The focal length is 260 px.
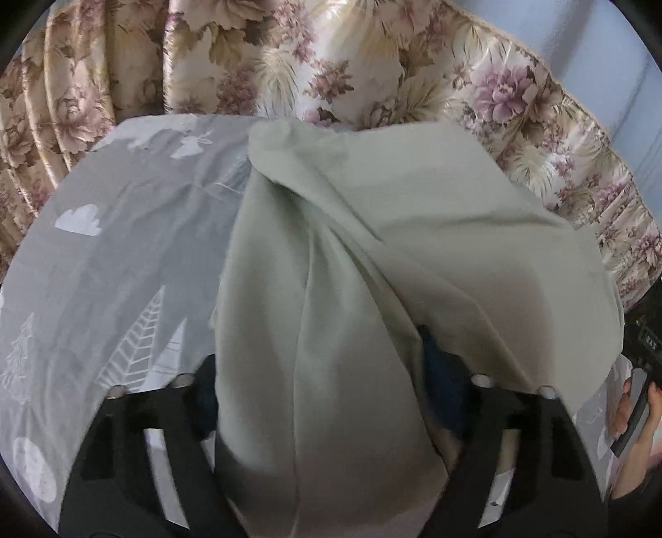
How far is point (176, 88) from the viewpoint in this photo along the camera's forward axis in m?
0.253

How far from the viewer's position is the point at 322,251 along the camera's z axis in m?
0.135

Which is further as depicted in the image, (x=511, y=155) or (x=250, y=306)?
(x=511, y=155)

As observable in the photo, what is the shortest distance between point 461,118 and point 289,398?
0.462 metres

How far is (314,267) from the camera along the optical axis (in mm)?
128

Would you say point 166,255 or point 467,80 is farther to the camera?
point 467,80

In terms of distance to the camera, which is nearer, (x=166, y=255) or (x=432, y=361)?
(x=432, y=361)

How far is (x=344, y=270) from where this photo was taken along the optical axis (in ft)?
0.415

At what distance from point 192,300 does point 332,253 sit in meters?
0.092

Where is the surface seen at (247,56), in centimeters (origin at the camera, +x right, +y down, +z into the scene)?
(-12.9, -32.2, 27.8)

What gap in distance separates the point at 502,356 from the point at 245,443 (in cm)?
11.7

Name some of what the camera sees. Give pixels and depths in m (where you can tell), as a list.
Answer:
- grey bedsheet (123, 256): 0.143 m
- floral curtain (290, 58): 0.265 m
- large pale grey-green garment (372, 248)

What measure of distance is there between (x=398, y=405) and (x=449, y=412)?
0.073 feet

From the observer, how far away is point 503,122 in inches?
11.78

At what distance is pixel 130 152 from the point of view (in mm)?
206

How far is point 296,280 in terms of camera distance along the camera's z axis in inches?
4.84

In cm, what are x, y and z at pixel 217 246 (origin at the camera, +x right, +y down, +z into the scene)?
(-8.1, -1.4, 16.8)

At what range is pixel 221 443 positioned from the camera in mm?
63
